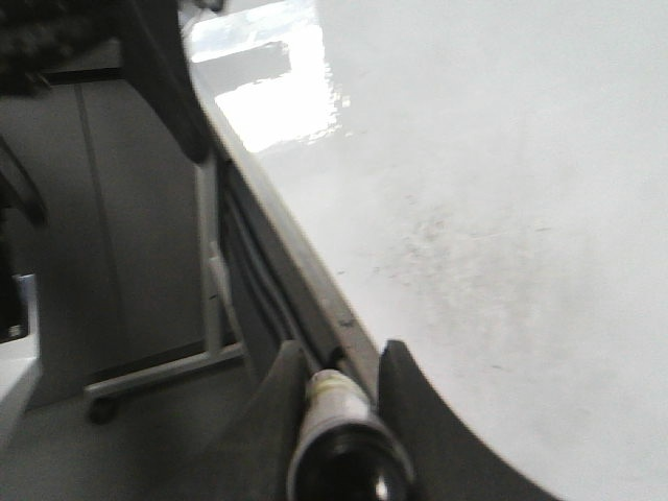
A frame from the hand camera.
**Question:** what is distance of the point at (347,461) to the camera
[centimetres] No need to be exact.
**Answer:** 7 cm

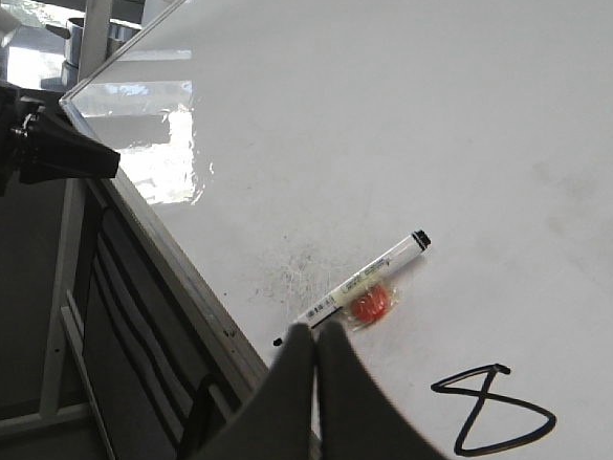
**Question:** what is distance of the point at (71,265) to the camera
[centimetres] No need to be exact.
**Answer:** 106 cm

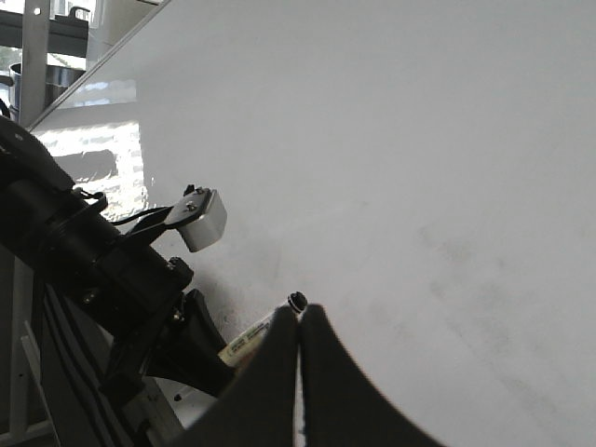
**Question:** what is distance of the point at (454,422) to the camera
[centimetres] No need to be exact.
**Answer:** 29 cm

